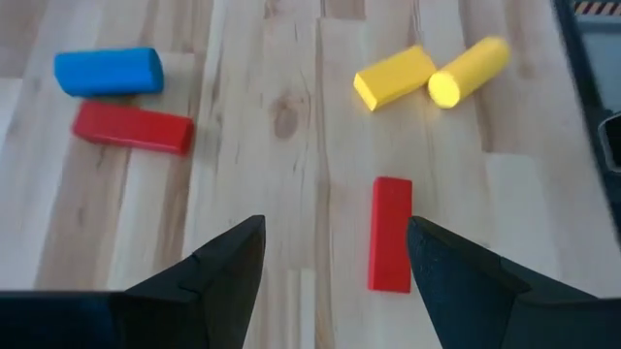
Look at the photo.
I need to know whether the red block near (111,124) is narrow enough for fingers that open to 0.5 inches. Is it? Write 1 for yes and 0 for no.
0
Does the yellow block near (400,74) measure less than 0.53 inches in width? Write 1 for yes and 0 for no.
0
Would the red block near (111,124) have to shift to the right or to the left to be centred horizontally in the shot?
right
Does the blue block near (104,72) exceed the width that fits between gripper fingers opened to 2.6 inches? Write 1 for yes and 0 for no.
0
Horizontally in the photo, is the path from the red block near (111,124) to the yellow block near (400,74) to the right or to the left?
right
